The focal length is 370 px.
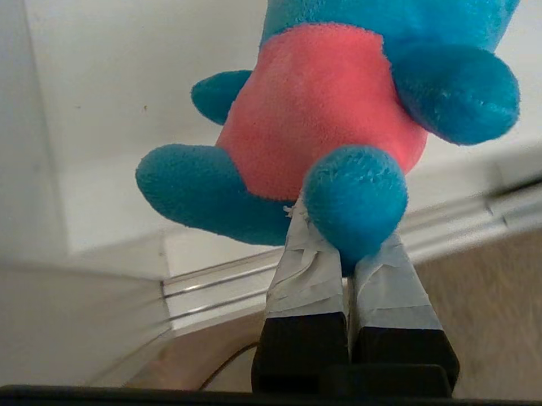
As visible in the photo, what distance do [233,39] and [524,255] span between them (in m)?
0.915

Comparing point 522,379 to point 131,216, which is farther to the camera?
point 522,379

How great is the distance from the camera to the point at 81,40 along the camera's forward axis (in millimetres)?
305

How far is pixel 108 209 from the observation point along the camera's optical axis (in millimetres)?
274

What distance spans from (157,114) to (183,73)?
0.140 feet

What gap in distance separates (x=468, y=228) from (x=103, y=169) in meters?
0.778

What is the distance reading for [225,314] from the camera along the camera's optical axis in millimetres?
698

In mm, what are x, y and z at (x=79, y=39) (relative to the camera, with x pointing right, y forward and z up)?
(-152, 305, 130)

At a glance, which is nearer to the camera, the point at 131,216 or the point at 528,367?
the point at 131,216

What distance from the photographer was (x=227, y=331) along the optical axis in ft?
2.337

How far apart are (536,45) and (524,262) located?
2.277 ft

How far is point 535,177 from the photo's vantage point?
2.383 feet

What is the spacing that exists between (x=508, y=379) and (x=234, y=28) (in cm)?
92.5

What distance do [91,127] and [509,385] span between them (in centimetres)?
96.2

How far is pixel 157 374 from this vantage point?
0.720 metres

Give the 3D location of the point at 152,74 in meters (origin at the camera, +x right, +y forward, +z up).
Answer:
(-0.094, 0.304, 0.103)

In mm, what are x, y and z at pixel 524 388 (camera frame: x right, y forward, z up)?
(582, 781, -427)

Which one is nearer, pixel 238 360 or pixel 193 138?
pixel 193 138

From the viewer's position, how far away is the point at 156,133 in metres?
0.291

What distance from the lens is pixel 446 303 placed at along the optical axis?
0.817 m

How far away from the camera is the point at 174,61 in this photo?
0.310 metres
